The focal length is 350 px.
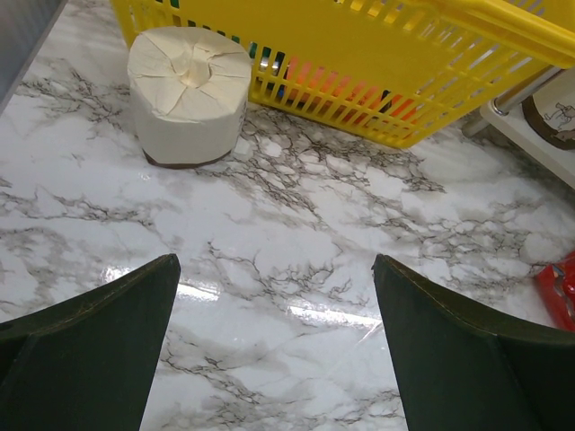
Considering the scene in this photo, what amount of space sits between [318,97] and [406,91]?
0.334 feet

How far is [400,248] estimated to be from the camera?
453 mm

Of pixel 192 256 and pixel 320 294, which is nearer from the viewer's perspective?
pixel 192 256

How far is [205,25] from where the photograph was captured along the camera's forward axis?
34.1 centimetres

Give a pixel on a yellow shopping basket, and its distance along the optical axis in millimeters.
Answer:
(359, 63), 351 millimeters

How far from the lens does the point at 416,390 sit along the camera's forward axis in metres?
0.102

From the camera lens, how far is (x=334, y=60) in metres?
0.354

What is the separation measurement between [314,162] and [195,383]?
290mm

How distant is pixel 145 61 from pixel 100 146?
129 millimetres

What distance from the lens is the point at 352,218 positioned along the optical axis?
0.448m

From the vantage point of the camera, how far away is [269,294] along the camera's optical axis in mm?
390

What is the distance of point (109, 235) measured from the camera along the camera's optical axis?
363mm

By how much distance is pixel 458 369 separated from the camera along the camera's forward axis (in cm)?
7.7

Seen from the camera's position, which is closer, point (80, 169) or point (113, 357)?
point (113, 357)

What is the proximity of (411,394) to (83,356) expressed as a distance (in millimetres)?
93

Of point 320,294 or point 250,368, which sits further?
point 320,294

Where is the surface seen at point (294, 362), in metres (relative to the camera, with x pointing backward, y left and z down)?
(-0.374, -0.005, 0.152)

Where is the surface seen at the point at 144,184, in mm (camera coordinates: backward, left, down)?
(-389, 162, -39)
